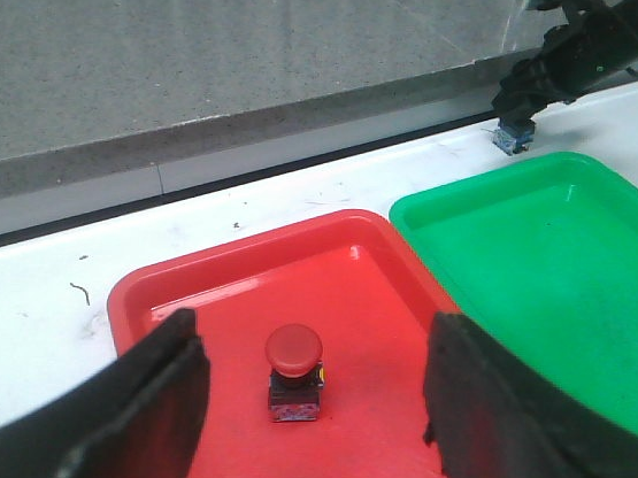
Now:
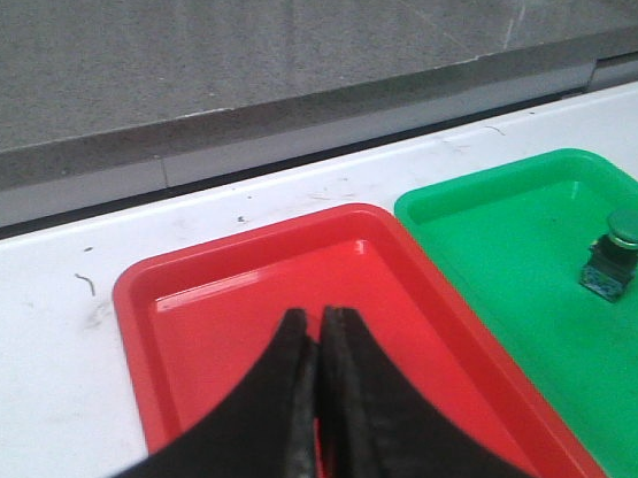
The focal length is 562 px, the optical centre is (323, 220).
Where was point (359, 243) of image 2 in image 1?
[354, 248]
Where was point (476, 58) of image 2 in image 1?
[473, 61]
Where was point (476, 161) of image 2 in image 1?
[472, 165]
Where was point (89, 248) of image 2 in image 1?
[83, 257]
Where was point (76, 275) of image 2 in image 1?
[71, 284]
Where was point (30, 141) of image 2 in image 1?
[25, 150]
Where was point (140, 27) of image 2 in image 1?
[136, 31]
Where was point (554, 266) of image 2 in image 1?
[549, 271]
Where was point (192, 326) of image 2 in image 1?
hidden
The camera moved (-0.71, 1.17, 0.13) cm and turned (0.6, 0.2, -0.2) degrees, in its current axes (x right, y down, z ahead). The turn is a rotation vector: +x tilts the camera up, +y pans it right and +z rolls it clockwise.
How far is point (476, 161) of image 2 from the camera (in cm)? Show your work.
Match in image 1: (472, 165)
Lens distortion: small
With the camera's turn undone = (472, 165) rotated by (-0.6, -0.2, 0.2) degrees = (470, 171)
Disparity in y = 171 - 161 = 10 px
Pixels from centre = 171 - 220 = -49 px
Depth = (focal length * move down - pixels from centre * move ahead) / disparity = (562 * 1.17 - (-49) * 0.13) / 10 = (657.54 - (-6.37)) / 10 = 663.91 / 10 = 66.4 cm
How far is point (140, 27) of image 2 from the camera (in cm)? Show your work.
Match in image 1: (136, 31)
Lens distortion: small
With the camera's turn undone = (136, 31) rotated by (-0.6, -0.2, 0.2) degrees = (135, 37)
Disparity in y = 37 - 27 = 10 px
Pixels from centre = 37 - 220 = -183 px
Depth = (focal length * move down - pixels from centre * move ahead) / disparity = (562 * 1.17 - (-183) * 0.13) / 10 = (657.54 - (-23.79)) / 10 = 681.33 / 10 = 68.1 cm
